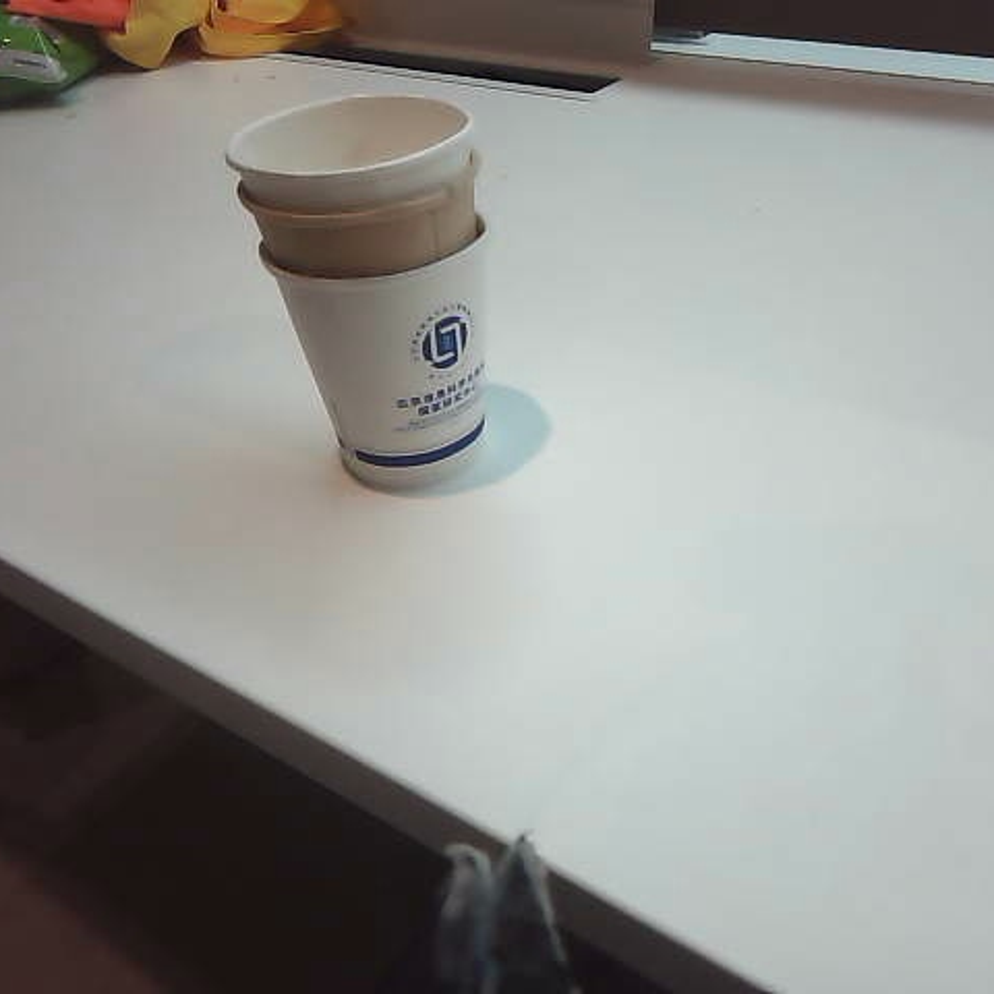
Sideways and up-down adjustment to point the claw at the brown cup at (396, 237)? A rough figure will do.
Aligning the claw with the brown cup at (396, 237) in the gripper frame takes 0.05 m to the left and 0.00 m up.

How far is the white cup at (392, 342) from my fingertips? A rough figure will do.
Distance from the fingertips to the white cup at (392, 342): 0.23 m.

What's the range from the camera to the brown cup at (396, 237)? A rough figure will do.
The picture puts the brown cup at (396, 237) at a depth of 0.28 m.

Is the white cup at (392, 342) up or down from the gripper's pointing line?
To aim directly at the white cup at (392, 342), the end effector must shift, in its own frame, down.

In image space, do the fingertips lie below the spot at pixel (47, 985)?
No.

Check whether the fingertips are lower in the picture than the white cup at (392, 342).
Yes.

